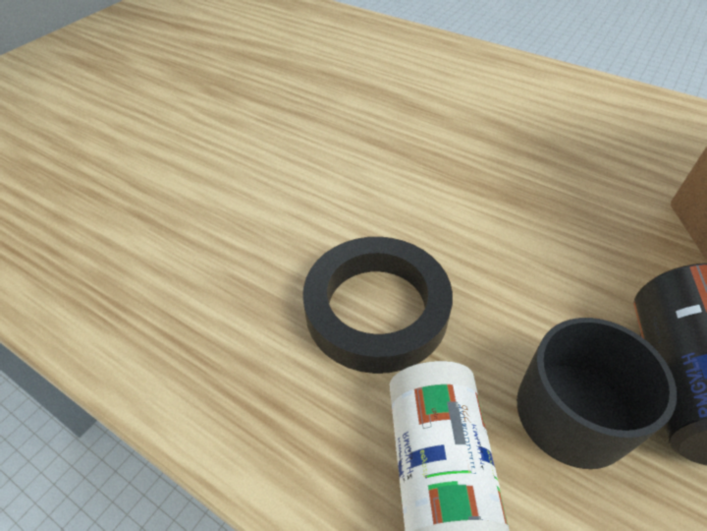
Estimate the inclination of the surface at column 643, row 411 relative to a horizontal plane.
About 89°

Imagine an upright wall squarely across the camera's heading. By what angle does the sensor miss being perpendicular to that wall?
About 40°

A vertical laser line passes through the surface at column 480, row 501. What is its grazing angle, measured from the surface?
About 68°

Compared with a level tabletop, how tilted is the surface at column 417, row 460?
About 42°

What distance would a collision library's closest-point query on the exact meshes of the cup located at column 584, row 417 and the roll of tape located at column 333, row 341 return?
About 0.06 metres

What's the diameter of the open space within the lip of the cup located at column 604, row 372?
About 0.07 metres

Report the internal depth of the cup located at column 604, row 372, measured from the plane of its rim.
About 0.05 metres

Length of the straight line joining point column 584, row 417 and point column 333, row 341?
About 0.18 metres

